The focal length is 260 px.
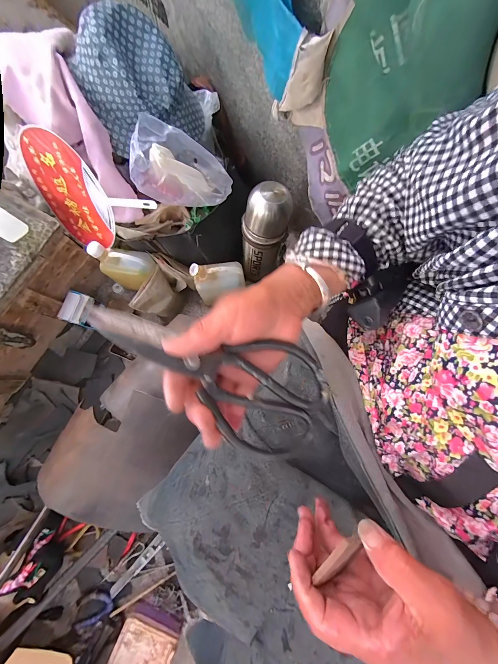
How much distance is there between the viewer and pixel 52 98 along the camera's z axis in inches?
17.13

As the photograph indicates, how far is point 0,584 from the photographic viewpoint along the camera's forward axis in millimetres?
361

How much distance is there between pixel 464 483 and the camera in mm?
209

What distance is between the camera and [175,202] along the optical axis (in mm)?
499

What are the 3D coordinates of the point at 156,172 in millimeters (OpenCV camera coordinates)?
(-167, -288, 475)

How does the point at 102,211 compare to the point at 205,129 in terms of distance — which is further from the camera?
the point at 205,129

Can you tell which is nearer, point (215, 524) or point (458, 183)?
point (458, 183)

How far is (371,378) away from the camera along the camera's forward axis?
27.8 centimetres

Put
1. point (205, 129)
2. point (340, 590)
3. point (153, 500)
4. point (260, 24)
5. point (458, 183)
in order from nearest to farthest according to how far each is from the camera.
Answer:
point (458, 183) → point (340, 590) → point (153, 500) → point (260, 24) → point (205, 129)

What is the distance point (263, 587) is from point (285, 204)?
1.763ft

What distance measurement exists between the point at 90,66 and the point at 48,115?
0.347 feet

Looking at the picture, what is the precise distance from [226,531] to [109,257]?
54.8 centimetres

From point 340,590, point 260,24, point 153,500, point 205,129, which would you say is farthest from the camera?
point 205,129

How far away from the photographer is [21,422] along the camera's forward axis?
0.615 metres

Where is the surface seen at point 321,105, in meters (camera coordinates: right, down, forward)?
(0.115, -0.361, 0.419)

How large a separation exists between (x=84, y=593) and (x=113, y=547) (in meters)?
0.110

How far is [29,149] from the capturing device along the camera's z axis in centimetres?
47.2

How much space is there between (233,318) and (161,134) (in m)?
0.446

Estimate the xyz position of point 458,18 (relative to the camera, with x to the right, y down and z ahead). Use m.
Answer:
(0.169, -0.252, 0.212)

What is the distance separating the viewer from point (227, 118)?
641 millimetres

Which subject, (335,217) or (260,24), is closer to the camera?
(335,217)

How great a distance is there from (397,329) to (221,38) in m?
0.626

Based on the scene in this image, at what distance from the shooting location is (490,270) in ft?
0.530
